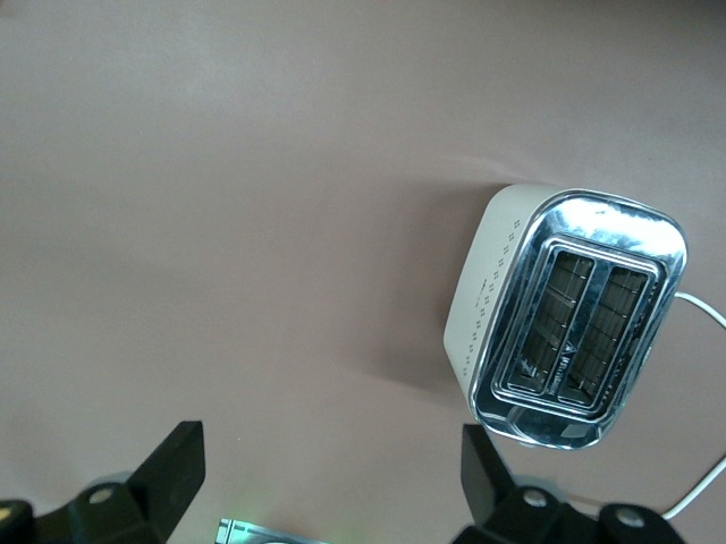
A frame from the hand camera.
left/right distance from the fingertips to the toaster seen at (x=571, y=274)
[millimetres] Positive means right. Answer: +207
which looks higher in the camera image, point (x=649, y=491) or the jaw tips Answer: the jaw tips
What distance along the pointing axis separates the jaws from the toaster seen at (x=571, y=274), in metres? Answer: 0.252
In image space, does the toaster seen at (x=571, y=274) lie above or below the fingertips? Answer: above
